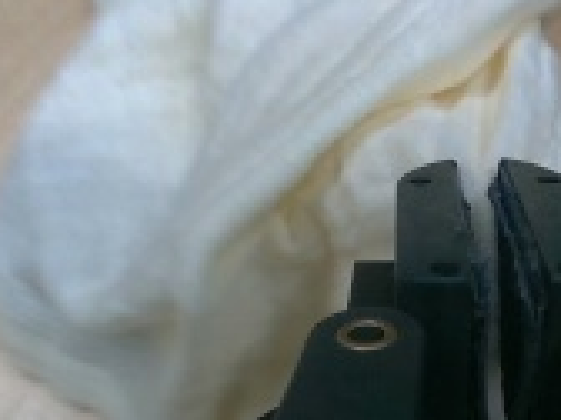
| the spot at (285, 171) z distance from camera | 12.9 centimetres |
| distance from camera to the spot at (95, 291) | 15.1 centimetres |
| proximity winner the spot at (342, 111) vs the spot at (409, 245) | the spot at (409, 245) |
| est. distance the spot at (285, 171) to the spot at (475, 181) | 3.3 centimetres |
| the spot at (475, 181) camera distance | 12.0 centimetres |
